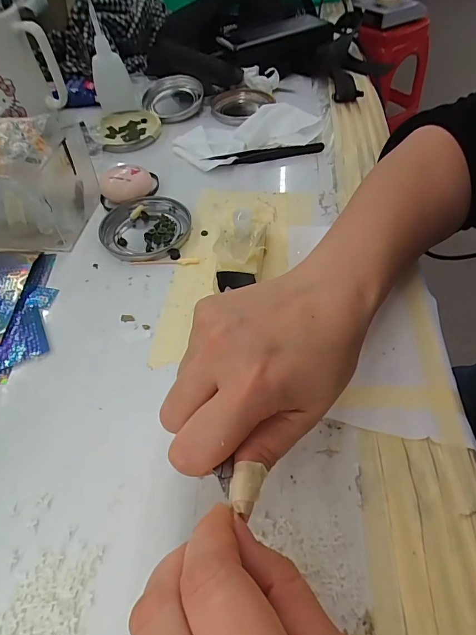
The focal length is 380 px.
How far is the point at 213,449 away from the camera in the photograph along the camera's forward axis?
0.151 m

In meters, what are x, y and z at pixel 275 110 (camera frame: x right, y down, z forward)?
(0.043, -0.235, 0.436)

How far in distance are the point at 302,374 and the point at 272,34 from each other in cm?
54.1

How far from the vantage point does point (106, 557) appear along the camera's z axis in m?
0.193

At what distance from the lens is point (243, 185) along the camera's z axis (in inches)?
16.19

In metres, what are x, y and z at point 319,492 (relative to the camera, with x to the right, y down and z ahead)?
(0.044, 0.095, 0.208)

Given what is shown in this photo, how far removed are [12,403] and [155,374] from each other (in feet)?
0.303

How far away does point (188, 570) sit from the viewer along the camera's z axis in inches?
4.37

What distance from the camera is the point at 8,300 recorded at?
29.8 centimetres

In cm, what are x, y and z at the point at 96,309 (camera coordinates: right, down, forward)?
(-10.8, -0.6, 29.3)

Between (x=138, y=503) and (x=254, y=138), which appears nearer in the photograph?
(x=138, y=503)

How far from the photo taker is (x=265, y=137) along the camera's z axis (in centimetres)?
42.4

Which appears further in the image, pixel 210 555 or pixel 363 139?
pixel 363 139

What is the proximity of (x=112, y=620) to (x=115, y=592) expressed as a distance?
0.010 meters

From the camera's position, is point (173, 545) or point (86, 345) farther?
point (86, 345)

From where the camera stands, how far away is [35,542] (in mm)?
197

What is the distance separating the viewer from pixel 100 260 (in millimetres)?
324

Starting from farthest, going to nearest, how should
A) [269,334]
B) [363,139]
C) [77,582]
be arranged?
[363,139] → [77,582] → [269,334]

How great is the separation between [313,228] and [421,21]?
190.0 cm

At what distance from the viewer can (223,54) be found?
0.510 metres

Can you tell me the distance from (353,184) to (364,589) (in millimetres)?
329

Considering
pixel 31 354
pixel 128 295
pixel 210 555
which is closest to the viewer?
pixel 210 555

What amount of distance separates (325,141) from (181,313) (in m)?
0.272
